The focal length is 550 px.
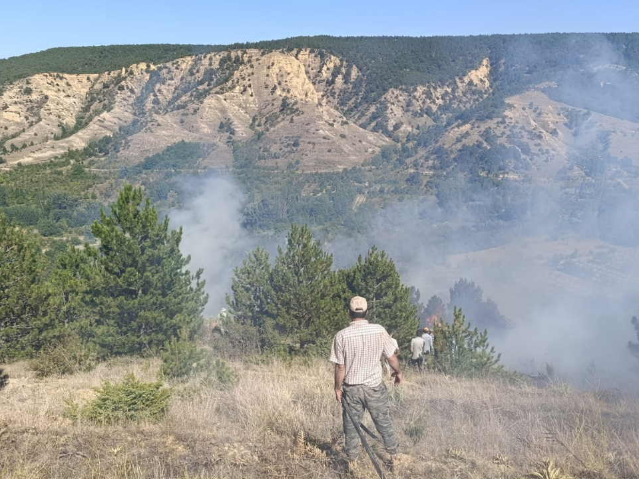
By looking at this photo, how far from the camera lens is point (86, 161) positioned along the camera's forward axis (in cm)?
6506

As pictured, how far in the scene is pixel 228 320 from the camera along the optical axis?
595 inches

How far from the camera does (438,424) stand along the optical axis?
5174 mm

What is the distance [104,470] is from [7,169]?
64980 millimetres

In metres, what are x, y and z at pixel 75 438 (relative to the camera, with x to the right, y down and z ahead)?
(-1.94, 1.58, 4.53)

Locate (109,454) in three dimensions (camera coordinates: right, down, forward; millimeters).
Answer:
(-1551, 1598, 4196)

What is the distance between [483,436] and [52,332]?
33.8 ft

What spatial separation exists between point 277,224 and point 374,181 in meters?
18.3

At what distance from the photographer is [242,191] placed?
56.8m

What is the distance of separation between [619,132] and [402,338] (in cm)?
6504

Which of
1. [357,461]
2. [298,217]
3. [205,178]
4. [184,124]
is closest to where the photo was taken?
[357,461]

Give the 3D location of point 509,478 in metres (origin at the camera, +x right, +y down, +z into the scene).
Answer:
(1.35, 1.70, 3.83)

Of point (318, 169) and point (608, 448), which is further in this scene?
point (318, 169)

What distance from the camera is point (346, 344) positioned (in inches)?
160

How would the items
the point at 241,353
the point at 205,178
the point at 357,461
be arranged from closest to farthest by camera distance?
the point at 357,461 < the point at 241,353 < the point at 205,178

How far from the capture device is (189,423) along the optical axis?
5095 mm

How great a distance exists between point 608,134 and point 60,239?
6076 centimetres

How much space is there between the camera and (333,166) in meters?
65.3

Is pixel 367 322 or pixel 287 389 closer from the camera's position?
pixel 367 322

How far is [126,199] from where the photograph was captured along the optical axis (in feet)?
42.5

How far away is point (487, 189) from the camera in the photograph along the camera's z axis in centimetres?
5740

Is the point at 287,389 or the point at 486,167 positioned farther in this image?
the point at 486,167

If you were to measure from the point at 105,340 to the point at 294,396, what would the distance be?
822 centimetres
